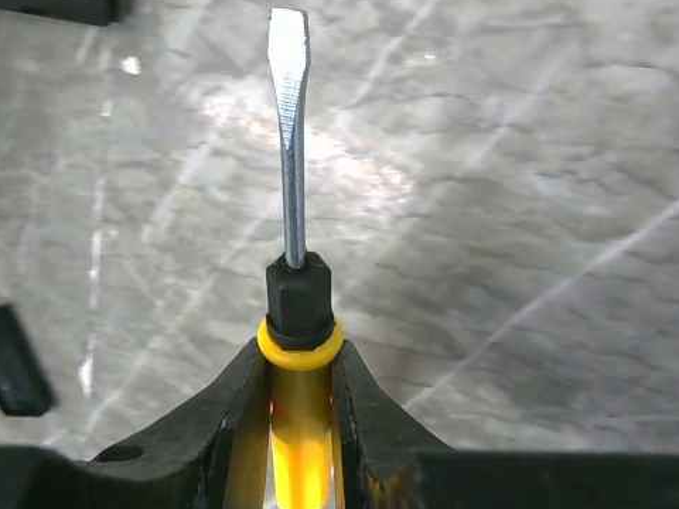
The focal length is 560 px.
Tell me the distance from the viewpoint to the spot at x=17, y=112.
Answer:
Around 20.6 cm
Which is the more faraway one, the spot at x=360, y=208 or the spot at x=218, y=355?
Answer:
The spot at x=218, y=355
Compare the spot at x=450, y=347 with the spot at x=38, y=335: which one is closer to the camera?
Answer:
The spot at x=450, y=347
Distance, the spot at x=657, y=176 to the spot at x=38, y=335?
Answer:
Around 24.7 cm
